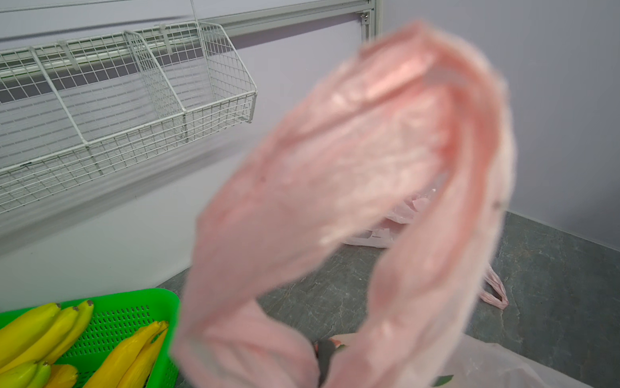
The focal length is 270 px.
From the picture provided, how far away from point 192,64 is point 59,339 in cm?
42.8

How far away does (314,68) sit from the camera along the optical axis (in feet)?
2.170

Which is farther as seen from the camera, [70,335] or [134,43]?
[134,43]

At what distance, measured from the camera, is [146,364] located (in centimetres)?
35.1

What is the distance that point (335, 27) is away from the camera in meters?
0.667

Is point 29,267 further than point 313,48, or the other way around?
point 313,48

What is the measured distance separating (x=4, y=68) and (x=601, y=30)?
858 millimetres

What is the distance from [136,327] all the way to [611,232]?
845 millimetres

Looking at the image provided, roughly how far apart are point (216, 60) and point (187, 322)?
512 millimetres

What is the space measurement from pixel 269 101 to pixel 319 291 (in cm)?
39.6

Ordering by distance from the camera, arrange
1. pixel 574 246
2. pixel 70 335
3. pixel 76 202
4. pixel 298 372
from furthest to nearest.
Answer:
pixel 574 246 → pixel 76 202 → pixel 70 335 → pixel 298 372

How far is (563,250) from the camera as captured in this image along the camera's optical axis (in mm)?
479

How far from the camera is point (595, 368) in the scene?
1.067 ft

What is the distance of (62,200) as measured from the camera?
0.427m

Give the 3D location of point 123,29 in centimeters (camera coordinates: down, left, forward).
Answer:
(-22.8, 27.8, 40.8)

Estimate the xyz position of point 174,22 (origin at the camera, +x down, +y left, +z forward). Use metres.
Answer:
(-0.259, 0.220, 0.445)

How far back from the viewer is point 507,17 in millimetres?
527

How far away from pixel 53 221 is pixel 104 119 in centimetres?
17.4

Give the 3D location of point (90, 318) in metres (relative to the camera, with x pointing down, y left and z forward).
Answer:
(0.162, 0.306, 0.366)

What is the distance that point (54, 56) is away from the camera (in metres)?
0.359

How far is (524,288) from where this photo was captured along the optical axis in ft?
1.404

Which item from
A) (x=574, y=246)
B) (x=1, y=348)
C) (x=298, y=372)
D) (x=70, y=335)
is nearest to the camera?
(x=298, y=372)

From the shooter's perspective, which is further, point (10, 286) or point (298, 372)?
point (10, 286)
